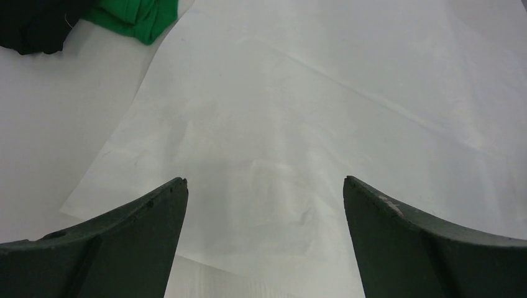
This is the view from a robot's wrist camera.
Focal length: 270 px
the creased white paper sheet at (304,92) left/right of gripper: right
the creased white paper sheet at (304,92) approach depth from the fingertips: 18.3 centimeters
